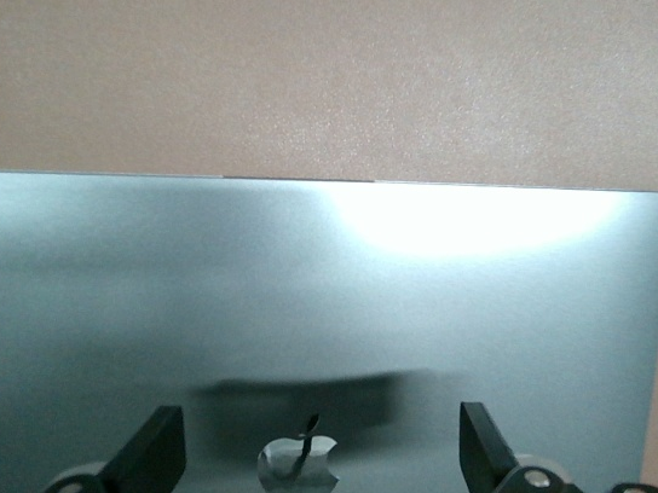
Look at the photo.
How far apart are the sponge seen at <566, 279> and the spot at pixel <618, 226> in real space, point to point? No sponge visible.
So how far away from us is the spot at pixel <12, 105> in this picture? Approx. 162 mm.
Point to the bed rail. Not visible.
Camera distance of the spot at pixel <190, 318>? Approx. 173 mm.
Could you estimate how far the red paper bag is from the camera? Red paper bag not found.
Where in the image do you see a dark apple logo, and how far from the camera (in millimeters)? <299, 470>, 186 mm
